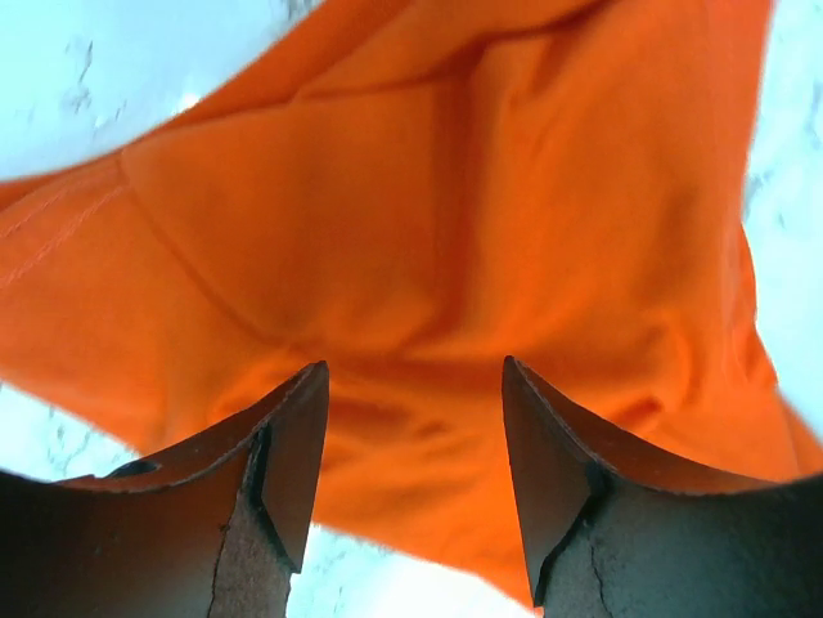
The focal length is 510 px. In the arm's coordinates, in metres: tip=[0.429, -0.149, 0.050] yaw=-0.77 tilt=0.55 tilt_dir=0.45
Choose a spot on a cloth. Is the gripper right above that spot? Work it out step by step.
Cloth: pixel (435, 189)
Going straight down, the gripper lands at: (398, 338)
Error right in the image ≈ 0.013 m
Error up in the image ≈ 0.050 m
Image right, in the arm's axes = (cos(yaw), sin(yaw)) = (cos(-0.77), sin(-0.77)) = (0.718, -0.696)
Image up, in the arm's axes = (-sin(yaw), cos(yaw)) = (0.696, 0.718)
Move = error right × image right + error up × image up = 0.013 × (0.718, -0.696) + 0.050 × (0.696, 0.718) = (0.044, 0.027) m
Goal = tip + move = (0.429, -0.149) + (0.044, 0.027) = (0.473, -0.122) m
Length of the move = √(0.044² + 0.027²) = 0.052 m
Lined up (within 0.02 m)? 0.052 ≥ 0.02, so no
